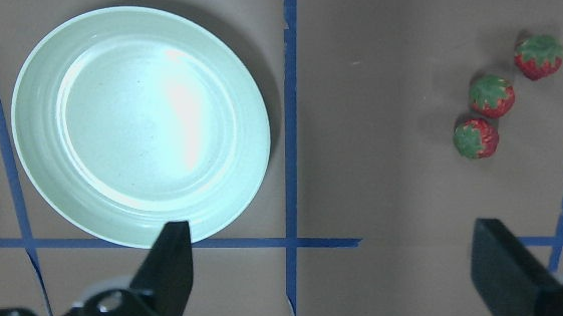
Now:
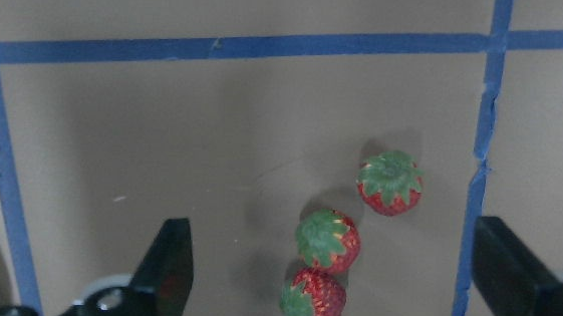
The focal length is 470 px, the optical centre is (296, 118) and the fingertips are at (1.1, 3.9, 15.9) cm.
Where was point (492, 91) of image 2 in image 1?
out of view
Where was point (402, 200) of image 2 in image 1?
[550, 63]
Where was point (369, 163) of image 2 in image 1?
[525, 41]
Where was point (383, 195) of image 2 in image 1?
[537, 60]
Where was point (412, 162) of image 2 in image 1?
[556, 41]
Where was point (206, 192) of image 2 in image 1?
[410, 62]
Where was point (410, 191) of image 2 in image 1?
[556, 58]
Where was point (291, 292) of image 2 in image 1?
[464, 129]
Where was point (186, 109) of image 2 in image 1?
[404, 3]
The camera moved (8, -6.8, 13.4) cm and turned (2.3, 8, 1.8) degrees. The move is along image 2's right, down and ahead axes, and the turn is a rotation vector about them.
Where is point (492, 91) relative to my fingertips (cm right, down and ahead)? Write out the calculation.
In image 1: out of view, so can't triangulate
Depth by eye ~ 24.0 cm
Right of the camera = (x - centre x) * depth / focal length = (492 - 296) * 24.0 / 470 = 10.0 cm
Down from the camera = (y - centre y) * depth / focal length = (91 - 118) * 24.0 / 470 = -1.4 cm
Offset = (right, down, depth) - fingertips = (10.0, -1.4, 24.0) - (1.1, 3.9, 15.9) = (8.9, -5.3, 8.1) cm
Between the fingers? no
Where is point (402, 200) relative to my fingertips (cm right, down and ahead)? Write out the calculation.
In image 1: (550, 63)
Lens distortion: small
With the camera's turn undone = (550, 63) rotated by (-2.3, -8, -1.8) degrees = (468, 78)
Shift in y = 78 - 200 = -122 px
Pixels from centre = 78 - 118 = -40 px
Depth = (focal length * move down - pixels from centre * move ahead) / shift = (470 * (-6.8) - (-40) * 13.4) / (-122) = (-3196 - (-536)) / (-122) = -2660 / (-122) = 21.8 cm
Right of the camera = (x - centre x) * depth / focal length = (402 - 296) * 21.8 / 470 = 4.9 cm
Down from the camera = (y - centre y) * depth / focal length = (200 - 118) * 21.8 / 470 = 3.8 cm
Offset = (right, down, depth) - fingertips = (4.9, 3.8, 21.8) - (1.1, 3.9, 15.9) = (3.8, -0.1, 5.9) cm
Between the fingers? no
